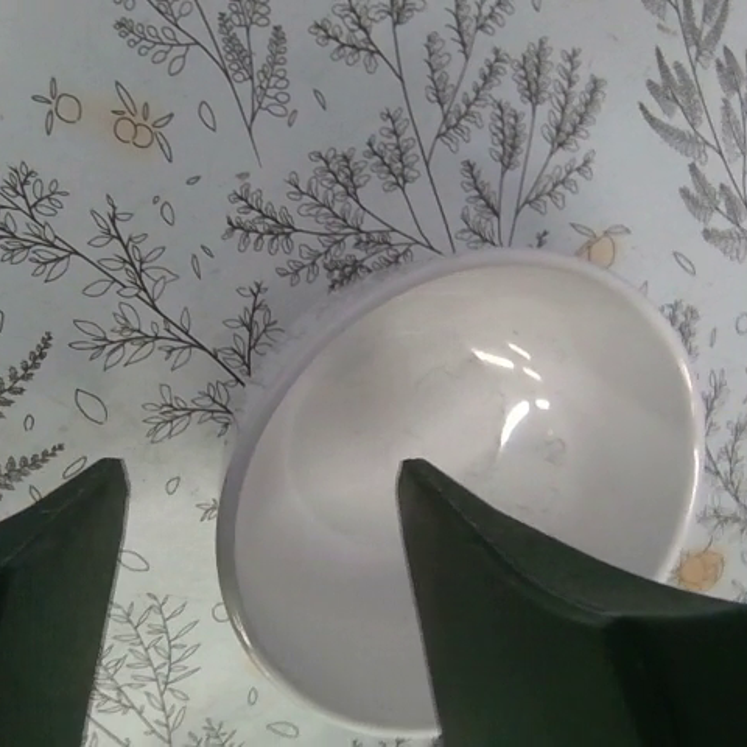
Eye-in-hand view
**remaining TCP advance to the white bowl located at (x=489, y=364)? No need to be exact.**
30 millimetres

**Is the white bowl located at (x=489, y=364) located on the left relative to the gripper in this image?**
no

